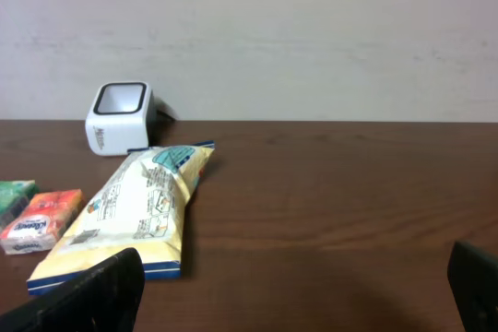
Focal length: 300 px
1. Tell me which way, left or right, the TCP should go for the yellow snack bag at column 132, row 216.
Left
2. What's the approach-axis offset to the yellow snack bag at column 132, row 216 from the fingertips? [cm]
18.1 centimetres
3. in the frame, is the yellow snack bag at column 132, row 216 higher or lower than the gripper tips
Higher
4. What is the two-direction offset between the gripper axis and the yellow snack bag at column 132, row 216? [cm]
Left: 16.2 centimetres, down: 10.3 centimetres
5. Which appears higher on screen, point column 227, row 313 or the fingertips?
The fingertips
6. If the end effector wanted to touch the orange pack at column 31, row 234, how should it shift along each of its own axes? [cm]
Left: 25.6 centimetres, down: 11.3 centimetres, forward: 16.3 centimetres
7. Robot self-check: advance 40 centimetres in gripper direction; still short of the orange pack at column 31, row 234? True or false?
False
